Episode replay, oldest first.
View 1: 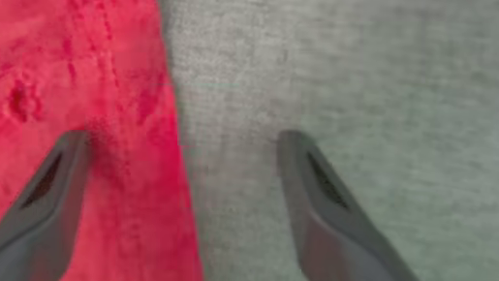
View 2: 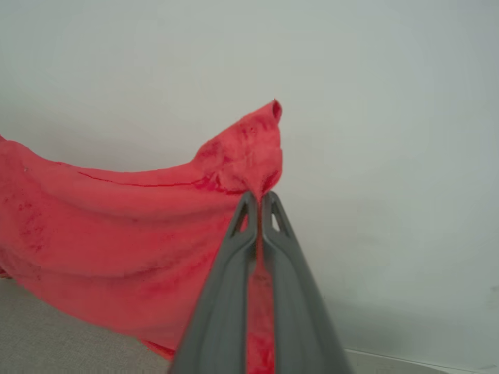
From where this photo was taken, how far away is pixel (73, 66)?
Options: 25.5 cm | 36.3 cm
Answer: 25.5 cm
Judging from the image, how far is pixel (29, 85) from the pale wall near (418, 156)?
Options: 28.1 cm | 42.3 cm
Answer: 42.3 cm
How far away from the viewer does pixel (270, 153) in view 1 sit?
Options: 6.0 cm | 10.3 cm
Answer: 10.3 cm
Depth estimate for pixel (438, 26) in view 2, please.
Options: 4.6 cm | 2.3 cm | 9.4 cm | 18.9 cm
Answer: 18.9 cm
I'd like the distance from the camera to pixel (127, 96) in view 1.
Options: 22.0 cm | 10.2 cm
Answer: 10.2 cm
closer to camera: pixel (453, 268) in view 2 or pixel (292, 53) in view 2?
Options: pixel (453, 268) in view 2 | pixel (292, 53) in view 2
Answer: pixel (292, 53) in view 2
